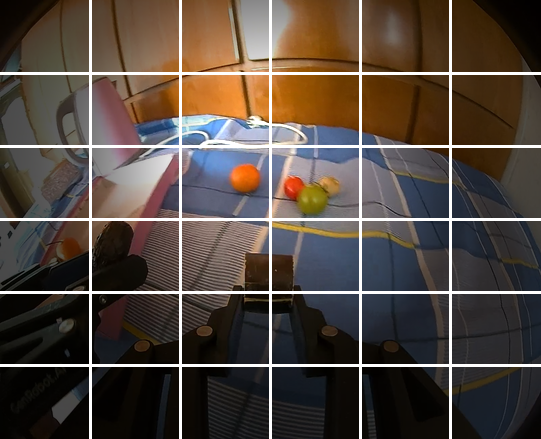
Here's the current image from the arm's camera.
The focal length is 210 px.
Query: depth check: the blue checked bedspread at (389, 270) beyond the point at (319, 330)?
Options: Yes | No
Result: Yes
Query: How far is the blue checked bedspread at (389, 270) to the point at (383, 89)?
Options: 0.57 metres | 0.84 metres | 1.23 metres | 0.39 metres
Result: 0.39 metres
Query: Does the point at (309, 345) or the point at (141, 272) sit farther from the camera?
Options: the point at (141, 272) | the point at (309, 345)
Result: the point at (141, 272)
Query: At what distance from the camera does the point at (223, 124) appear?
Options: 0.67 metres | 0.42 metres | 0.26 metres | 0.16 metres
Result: 0.42 metres
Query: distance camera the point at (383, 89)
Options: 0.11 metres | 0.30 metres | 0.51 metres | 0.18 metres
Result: 0.30 metres
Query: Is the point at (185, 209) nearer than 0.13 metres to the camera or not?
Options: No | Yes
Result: No
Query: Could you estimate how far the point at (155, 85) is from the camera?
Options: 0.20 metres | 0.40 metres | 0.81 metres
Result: 0.40 metres
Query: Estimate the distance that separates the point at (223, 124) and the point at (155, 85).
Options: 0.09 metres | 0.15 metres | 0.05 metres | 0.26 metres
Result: 0.26 metres
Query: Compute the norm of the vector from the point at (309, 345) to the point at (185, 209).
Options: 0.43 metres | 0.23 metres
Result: 0.23 metres
